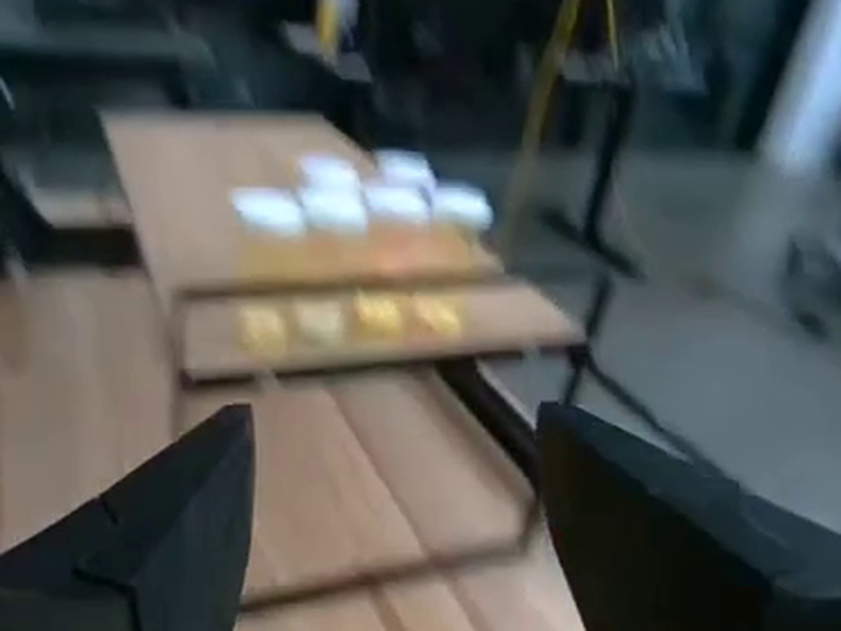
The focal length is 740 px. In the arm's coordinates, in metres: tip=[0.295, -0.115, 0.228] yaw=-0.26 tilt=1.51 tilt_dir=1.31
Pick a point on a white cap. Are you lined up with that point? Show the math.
White cap: pixel (462, 202)
Going straight down, the gripper lands: below the image
Offset right in the image ≈ 0.047 m
Offset up in the image ≈ 0.221 m
Image right, in the arm's axes = (cos(yaw), sin(yaw)) = (cos(-0.26), sin(-0.26)) = (0.966, -0.257)
Image up, in the arm's axes = (-sin(yaw), cos(yaw)) = (0.257, 0.966)
Move = offset right × image right + offset up × image up = 0.047 × (0.966, -0.257) + 0.221 × (0.257, 0.966) = (0.102, 0.201) m
New position = tip + move = (0.295, -0.115) + (0.102, 0.201) = (0.397, 0.086) m
Length of the move = √(0.102² + 0.201²) = 0.225 m
Lined up (within 0.02 m)? 0.225 ≥ 0.02, so no
